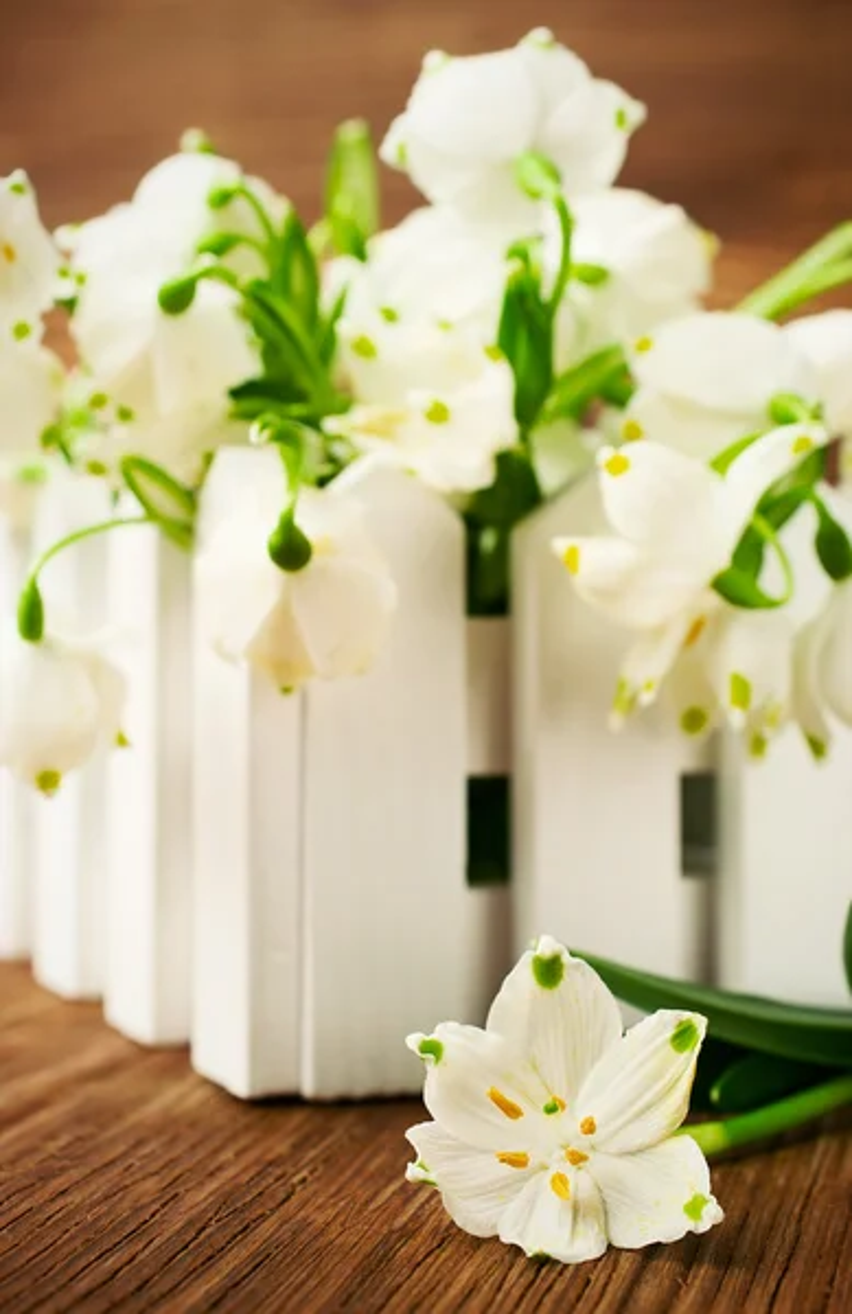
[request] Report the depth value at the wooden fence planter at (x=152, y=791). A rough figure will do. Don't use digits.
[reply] three hundred ninety-six millimetres
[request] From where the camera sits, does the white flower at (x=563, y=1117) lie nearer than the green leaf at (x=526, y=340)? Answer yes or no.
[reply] yes
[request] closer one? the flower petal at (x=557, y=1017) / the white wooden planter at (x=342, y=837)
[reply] the flower petal
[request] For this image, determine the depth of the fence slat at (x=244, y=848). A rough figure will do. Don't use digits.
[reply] three hundred sixty-four millimetres
